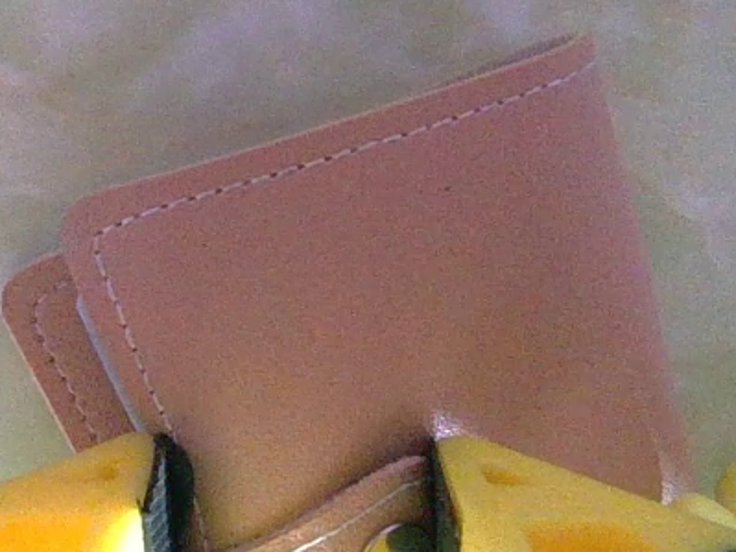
What's the left-right and up-down distance between where the gripper is pointing and the card holder near (390,298)?
Right 1.0 centimeters, up 2.0 centimeters

What's the camera's distance to the card holder near (390,298)?
About 8.8 centimeters

